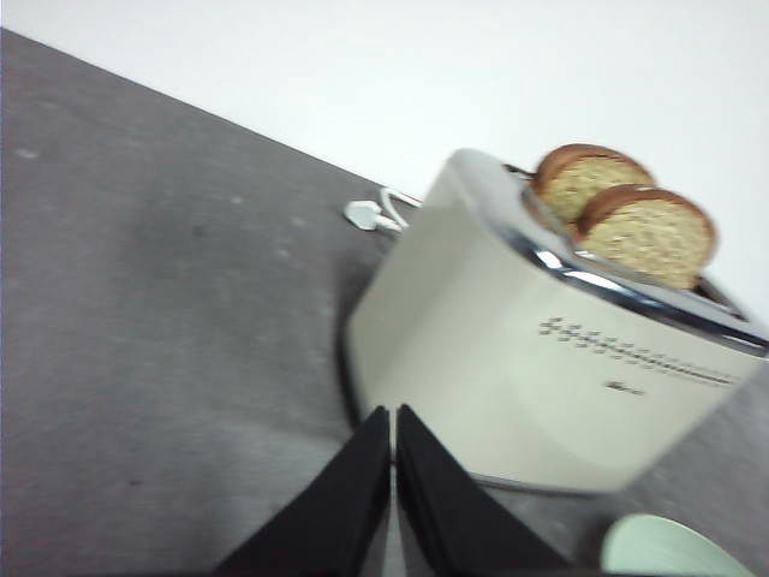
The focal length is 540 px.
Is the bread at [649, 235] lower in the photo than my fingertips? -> no
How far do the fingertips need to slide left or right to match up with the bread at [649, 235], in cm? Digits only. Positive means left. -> -15.6
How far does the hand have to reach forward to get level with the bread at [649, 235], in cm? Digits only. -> 22.2
